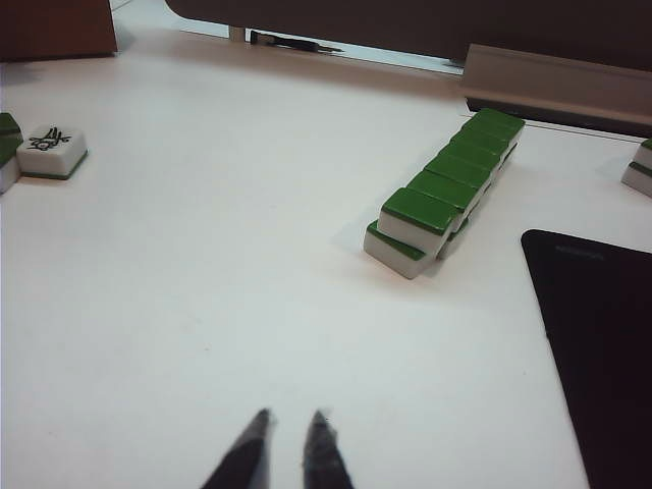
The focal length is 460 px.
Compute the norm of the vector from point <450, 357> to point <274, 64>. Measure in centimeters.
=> 48.4 centimeters
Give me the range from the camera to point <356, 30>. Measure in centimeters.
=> 63.6 centimeters
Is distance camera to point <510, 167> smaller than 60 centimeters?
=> Yes
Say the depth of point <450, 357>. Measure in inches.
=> 10.4 inches
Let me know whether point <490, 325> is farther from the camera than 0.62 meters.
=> No
